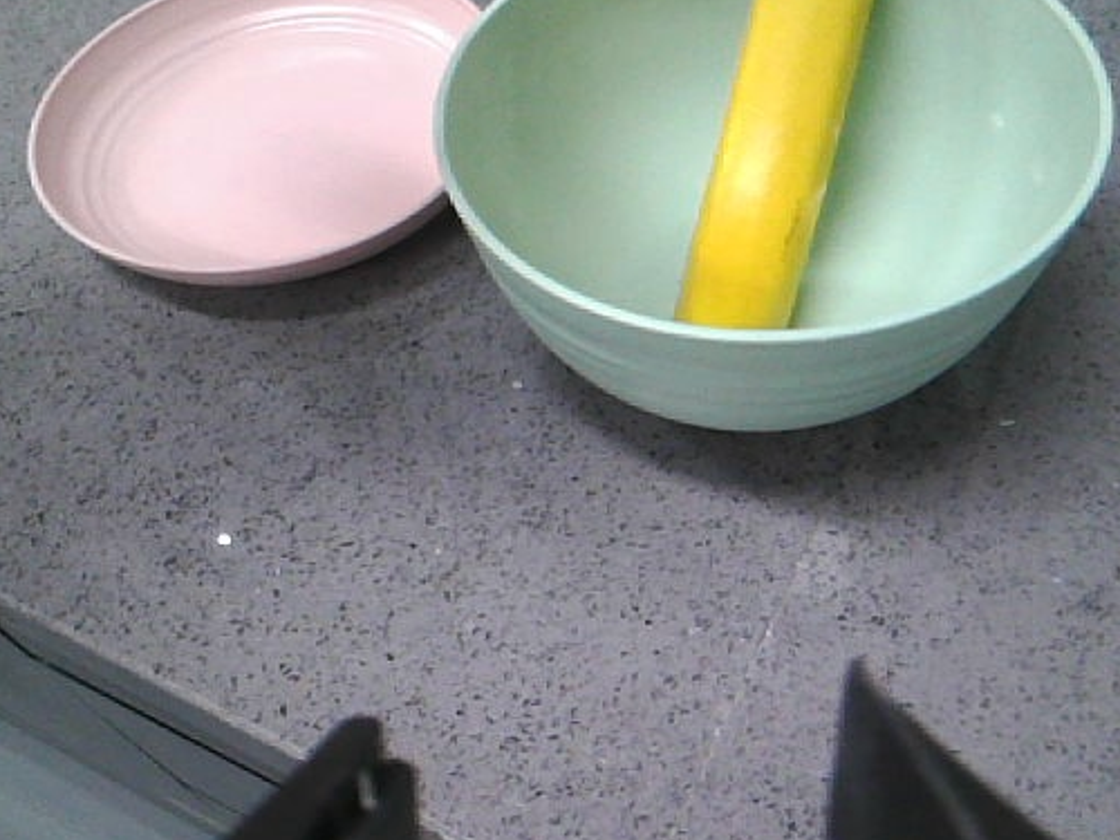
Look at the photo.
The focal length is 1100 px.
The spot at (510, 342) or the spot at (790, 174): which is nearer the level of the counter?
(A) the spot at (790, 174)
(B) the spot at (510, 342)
B
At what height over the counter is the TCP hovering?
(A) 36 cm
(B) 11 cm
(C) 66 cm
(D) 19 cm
D
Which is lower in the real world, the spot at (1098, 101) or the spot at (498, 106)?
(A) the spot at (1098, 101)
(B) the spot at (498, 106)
B
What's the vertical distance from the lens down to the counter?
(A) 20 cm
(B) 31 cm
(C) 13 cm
B
